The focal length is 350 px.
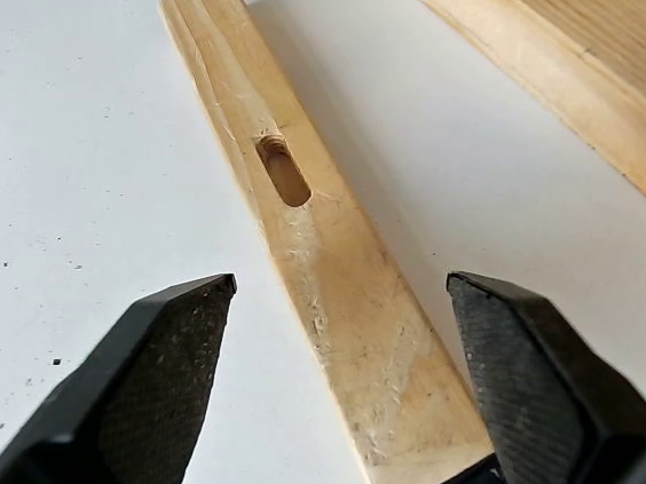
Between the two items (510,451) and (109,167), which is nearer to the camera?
(510,451)

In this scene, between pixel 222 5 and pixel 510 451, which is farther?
pixel 222 5

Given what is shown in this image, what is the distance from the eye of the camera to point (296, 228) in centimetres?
12.4

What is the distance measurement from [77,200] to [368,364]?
152 millimetres

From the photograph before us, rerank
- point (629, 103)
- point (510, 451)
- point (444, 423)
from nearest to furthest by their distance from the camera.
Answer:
point (510, 451) → point (444, 423) → point (629, 103)

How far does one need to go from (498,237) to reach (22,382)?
0.193m

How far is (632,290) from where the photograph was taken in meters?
0.123

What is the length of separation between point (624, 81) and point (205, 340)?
17.4 centimetres

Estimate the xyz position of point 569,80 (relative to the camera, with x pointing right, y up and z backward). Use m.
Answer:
(0.103, 0.067, -0.146)

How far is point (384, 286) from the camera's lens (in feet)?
0.365

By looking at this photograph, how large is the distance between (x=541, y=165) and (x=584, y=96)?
0.106ft

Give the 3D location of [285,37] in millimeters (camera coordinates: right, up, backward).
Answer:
(-20, 110, -194)

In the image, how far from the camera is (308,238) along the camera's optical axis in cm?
12.1

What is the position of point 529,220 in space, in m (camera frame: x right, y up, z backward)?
(0.082, 0.009, -0.137)

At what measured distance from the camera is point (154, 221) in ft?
0.513

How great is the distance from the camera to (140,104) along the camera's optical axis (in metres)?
0.187

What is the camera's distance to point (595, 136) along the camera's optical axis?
5.78 inches

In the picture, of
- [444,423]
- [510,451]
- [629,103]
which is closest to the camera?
[510,451]

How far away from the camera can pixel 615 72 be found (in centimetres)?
13.5

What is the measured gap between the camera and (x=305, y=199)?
0.422ft

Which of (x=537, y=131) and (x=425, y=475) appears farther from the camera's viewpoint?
(x=537, y=131)

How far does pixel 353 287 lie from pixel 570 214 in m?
0.095

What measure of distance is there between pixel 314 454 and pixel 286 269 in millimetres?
62
